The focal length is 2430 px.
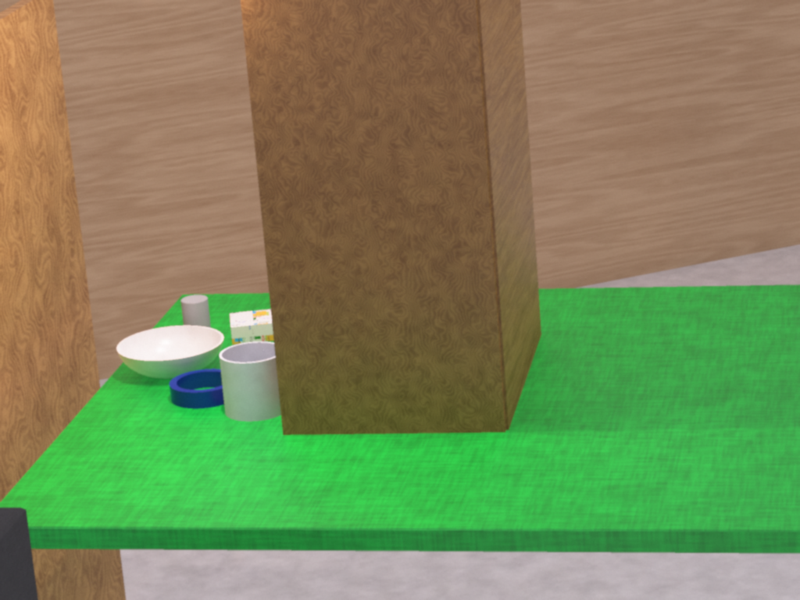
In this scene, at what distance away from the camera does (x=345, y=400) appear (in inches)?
125.59

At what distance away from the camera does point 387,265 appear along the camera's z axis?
10.241 feet

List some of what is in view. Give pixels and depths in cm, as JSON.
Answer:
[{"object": "box", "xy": [251, 326], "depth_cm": 359.1}]

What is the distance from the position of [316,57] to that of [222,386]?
0.539 metres

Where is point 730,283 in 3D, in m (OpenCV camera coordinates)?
(0.892, -0.045, 6.552)

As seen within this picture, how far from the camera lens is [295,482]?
3.056 m

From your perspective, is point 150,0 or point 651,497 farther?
point 150,0

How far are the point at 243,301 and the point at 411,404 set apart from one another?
2.249 ft

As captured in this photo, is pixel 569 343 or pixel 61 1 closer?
pixel 569 343

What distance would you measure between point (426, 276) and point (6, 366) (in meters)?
0.751

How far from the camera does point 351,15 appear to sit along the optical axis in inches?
119.16

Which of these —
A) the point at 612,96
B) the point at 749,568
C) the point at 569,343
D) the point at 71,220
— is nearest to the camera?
the point at 569,343

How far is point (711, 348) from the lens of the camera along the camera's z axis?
3.417m

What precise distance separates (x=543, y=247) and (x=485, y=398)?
3416 mm

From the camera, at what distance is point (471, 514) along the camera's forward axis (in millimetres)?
2914

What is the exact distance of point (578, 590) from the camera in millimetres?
4760

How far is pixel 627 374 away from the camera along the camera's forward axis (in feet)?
10.963

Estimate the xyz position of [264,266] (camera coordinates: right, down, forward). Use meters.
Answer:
(-0.350, -0.088, 6.273)
